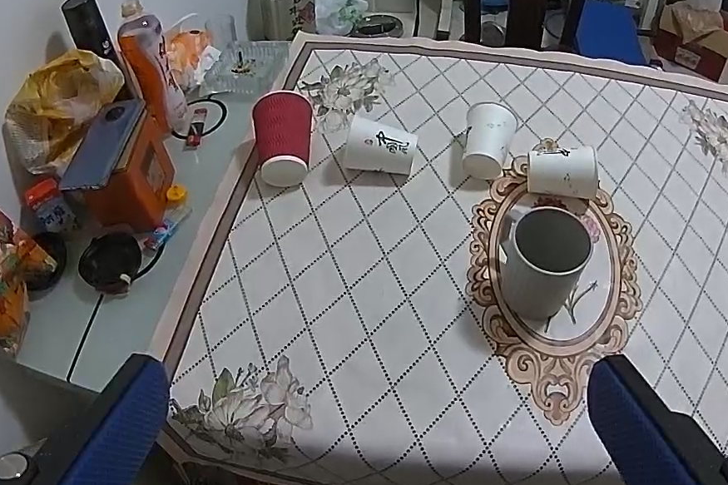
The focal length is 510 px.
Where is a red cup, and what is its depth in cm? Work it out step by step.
Position in the image: (282, 137)
Edges: (282, 90), (282, 188)
Size in pixels = 188 - 90 = 98 px
Real size ~ 13.7 cm
Depth = focal length * real size / size in pixels = 510 * 13.7 / 98 = 71.3 cm
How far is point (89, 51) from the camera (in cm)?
61.6
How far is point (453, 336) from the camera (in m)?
0.54
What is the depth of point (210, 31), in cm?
86.1
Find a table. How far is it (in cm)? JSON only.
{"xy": [455, 468], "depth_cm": 45.4}
